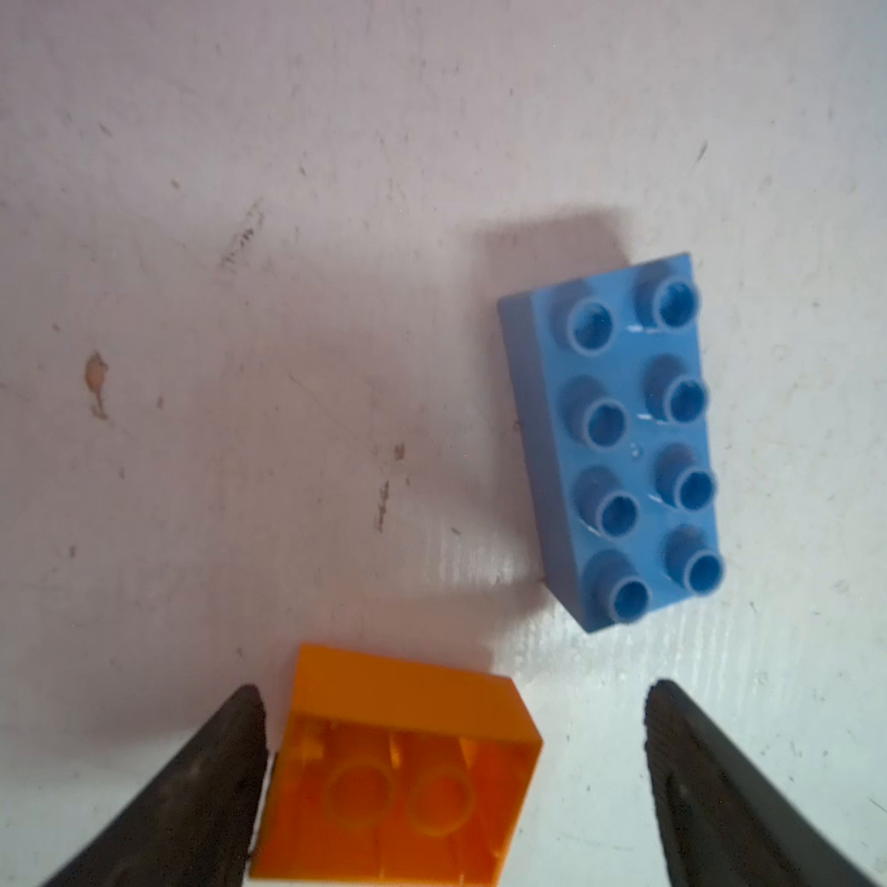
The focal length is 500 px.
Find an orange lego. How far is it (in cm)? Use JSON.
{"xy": [411, 746], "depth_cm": 9.2}
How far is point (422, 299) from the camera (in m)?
0.099
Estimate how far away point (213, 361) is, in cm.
9.3
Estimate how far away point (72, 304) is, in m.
0.087
